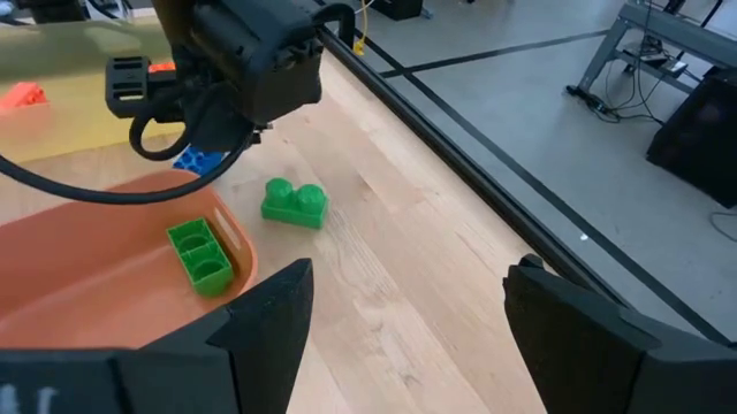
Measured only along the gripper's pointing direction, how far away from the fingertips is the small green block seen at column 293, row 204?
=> ~26.1 centimeters
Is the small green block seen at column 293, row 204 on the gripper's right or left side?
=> left
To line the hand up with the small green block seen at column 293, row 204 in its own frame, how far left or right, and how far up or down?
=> left: 8.9 centimeters, then down: 7.4 centimeters
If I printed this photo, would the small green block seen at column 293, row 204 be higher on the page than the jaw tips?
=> yes
